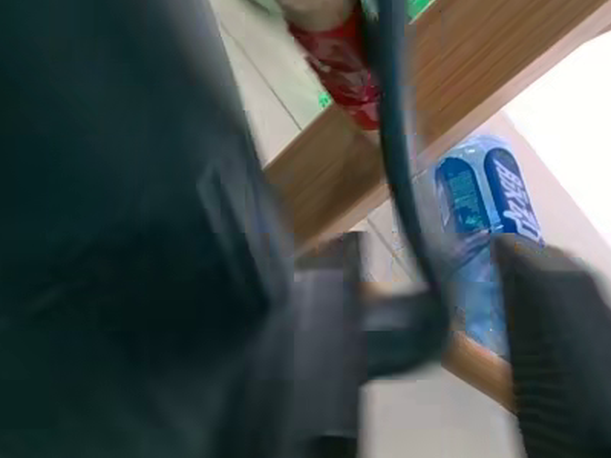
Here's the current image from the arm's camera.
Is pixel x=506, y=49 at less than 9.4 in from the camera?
Yes.
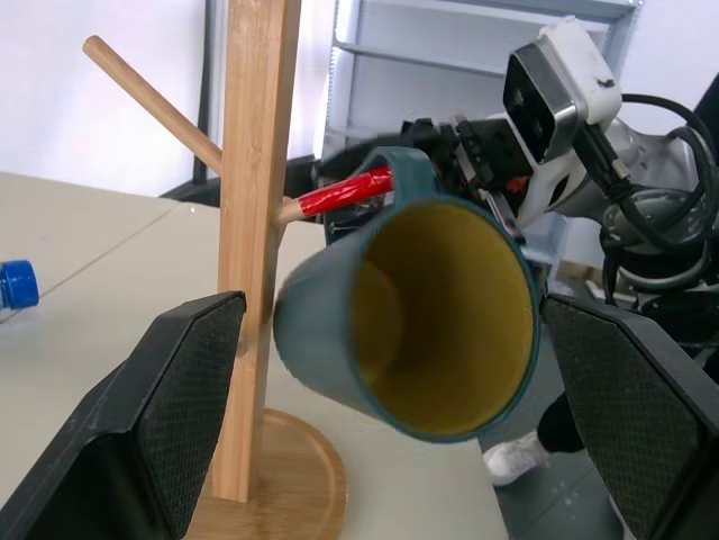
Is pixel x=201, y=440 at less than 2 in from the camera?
No.
